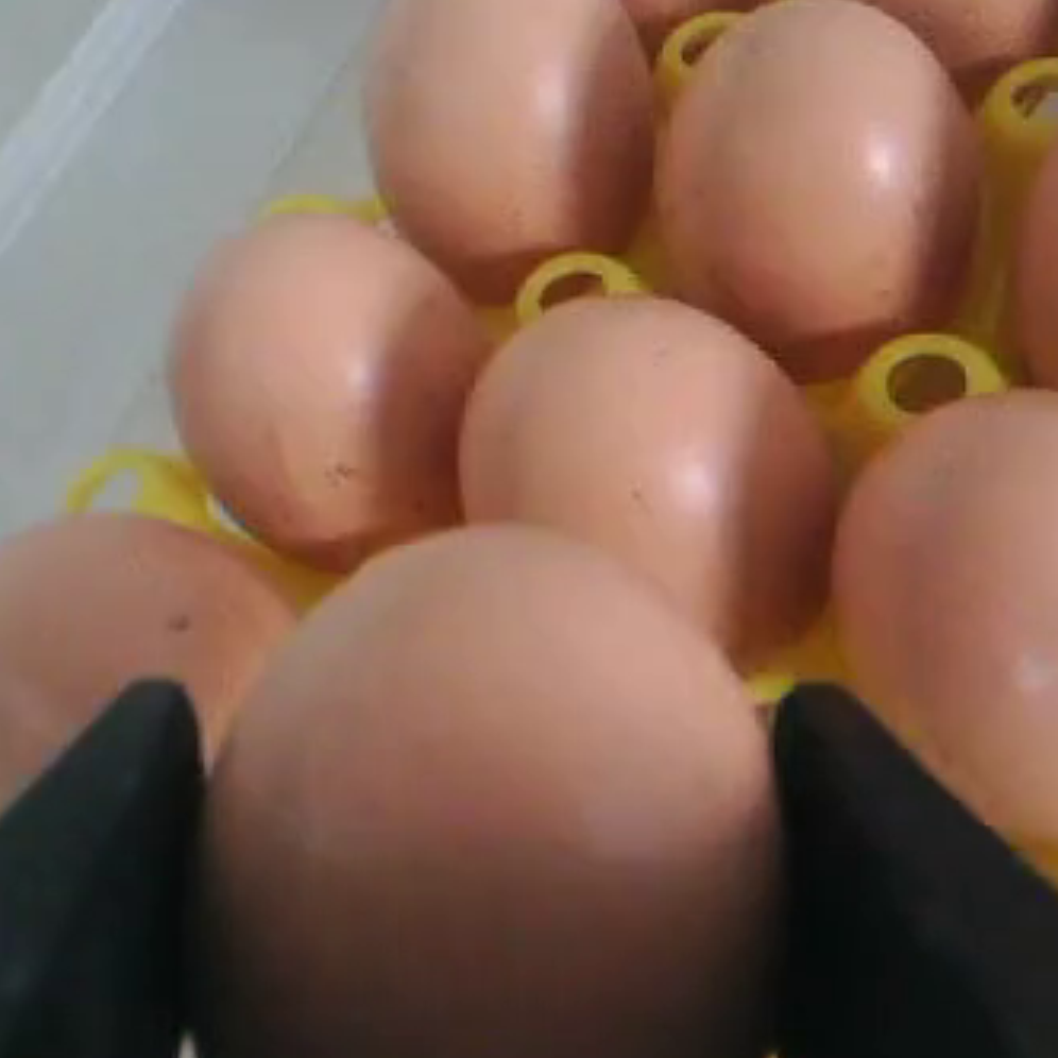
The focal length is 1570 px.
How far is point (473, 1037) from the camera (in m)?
0.089
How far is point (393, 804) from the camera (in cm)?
9.3
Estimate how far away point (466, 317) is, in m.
0.204
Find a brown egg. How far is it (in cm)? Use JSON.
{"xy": [485, 858], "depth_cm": 9.1}
